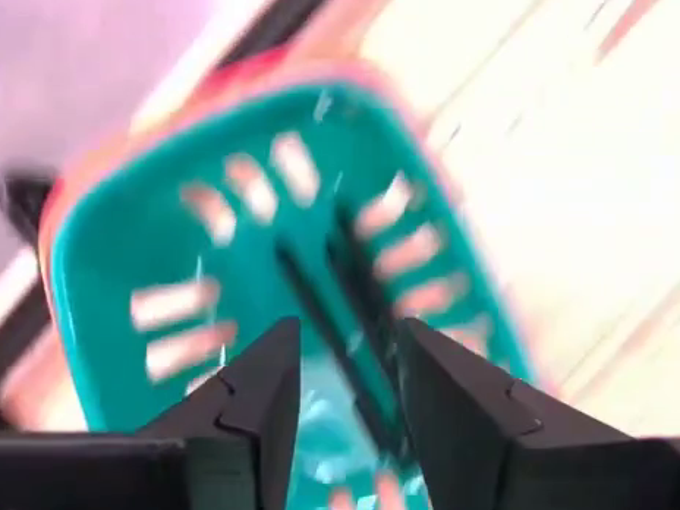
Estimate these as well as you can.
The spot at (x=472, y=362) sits 82 millimeters from the camera.
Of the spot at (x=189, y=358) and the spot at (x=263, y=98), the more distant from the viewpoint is the spot at (x=189, y=358).
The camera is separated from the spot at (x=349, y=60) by 280 millimeters.
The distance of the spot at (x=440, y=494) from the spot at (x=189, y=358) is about 222 millimeters.
